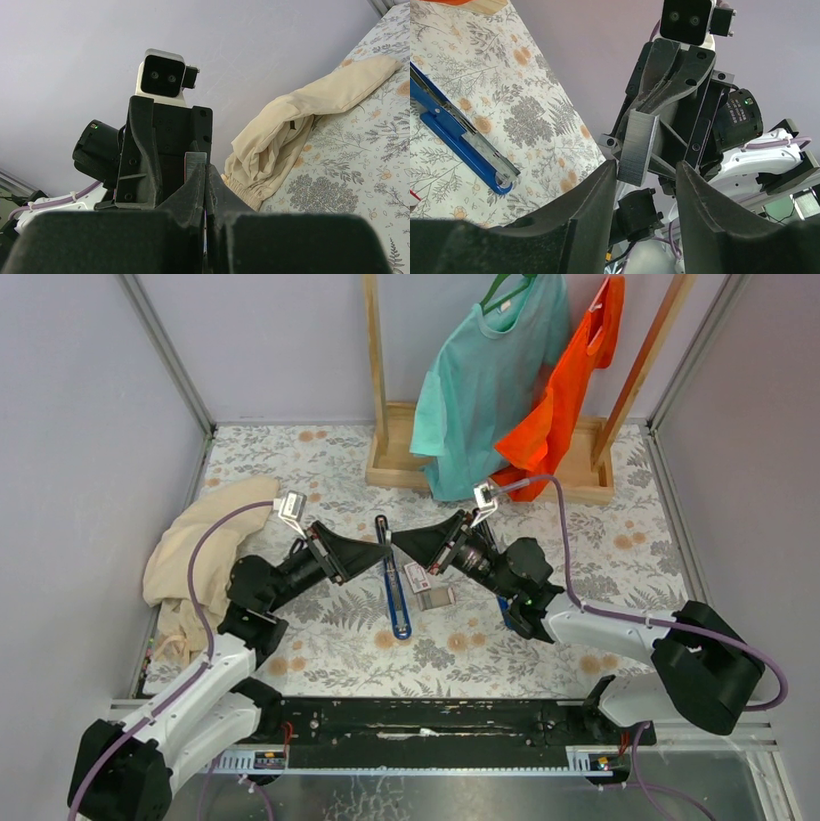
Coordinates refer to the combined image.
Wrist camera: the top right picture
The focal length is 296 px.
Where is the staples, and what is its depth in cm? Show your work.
Position in the image: (636, 157)
Endpoints: (629, 183), (644, 114)
Size in the image = √((644 − 629)² + (183 − 114)²) = 71 px
Actual size ≈ 3.5 cm
Distance = focal length × actual size ÷ size in the image = 296 × 3.5 ÷ 71 = 14.6 cm
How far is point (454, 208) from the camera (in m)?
0.355
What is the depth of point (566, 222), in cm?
7.2
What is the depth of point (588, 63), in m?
0.807
